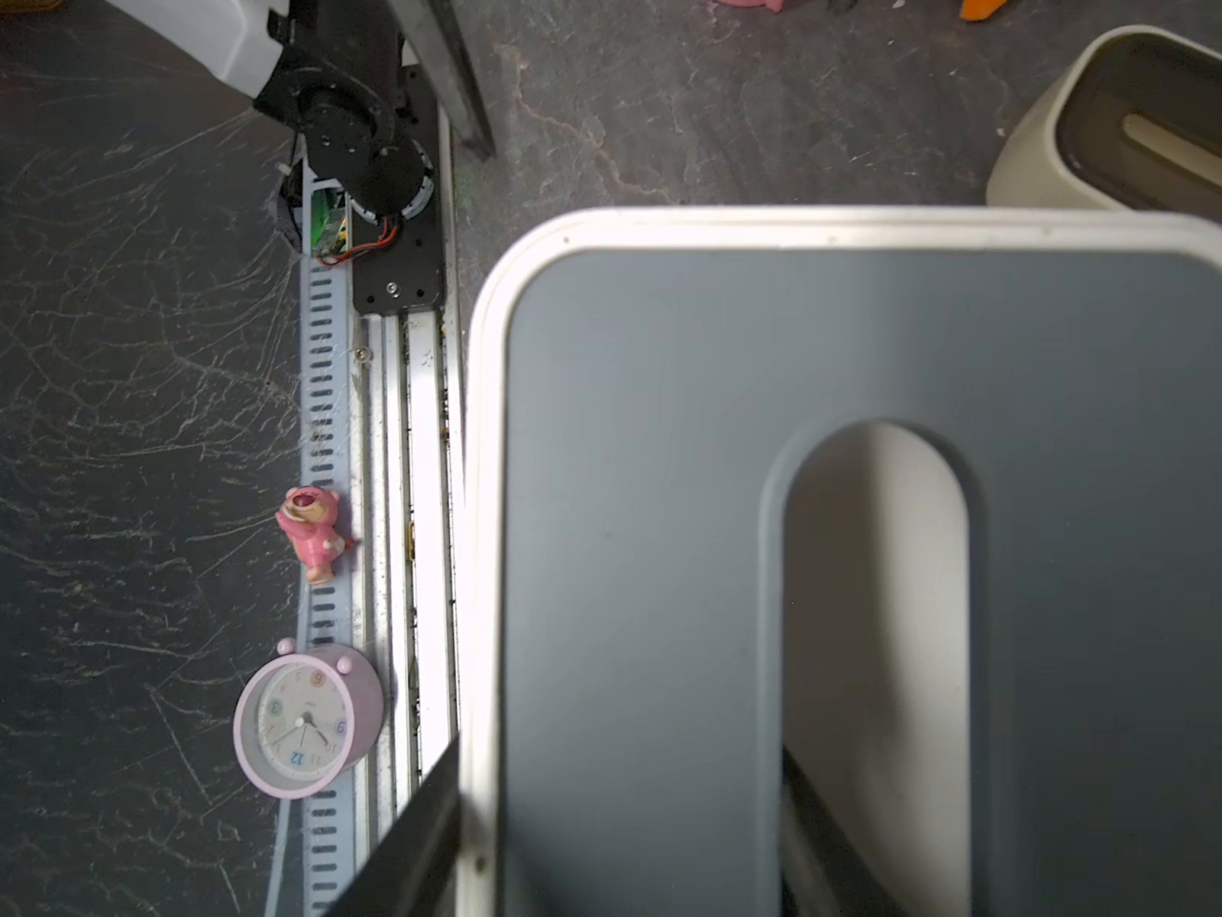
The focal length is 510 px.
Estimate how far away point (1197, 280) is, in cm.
7.5
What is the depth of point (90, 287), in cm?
42.3
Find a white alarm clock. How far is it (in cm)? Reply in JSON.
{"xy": [309, 708], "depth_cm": 34.5}
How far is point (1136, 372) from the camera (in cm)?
7.6
